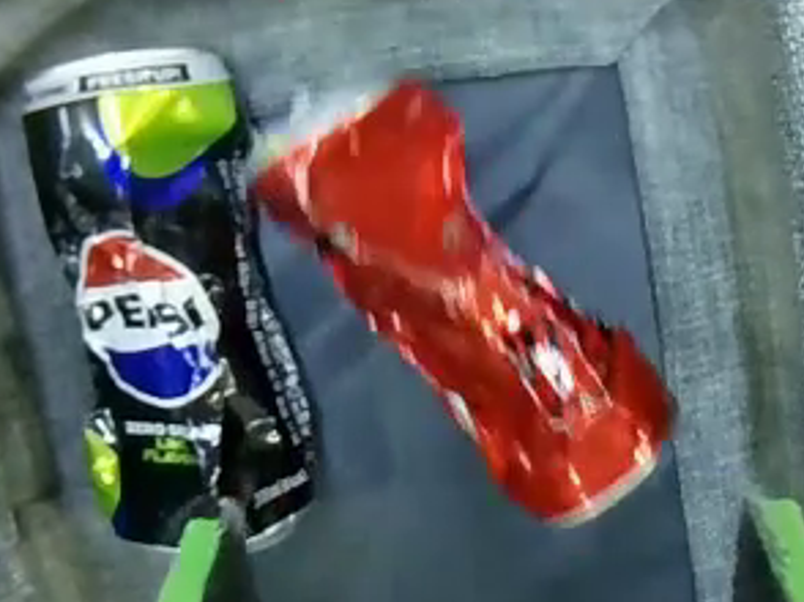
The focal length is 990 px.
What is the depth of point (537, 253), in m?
0.283
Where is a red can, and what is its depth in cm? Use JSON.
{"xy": [564, 409], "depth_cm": 25.0}
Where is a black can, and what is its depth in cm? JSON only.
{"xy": [201, 428], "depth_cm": 24.0}
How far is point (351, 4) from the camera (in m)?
0.266
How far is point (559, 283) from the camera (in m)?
0.284
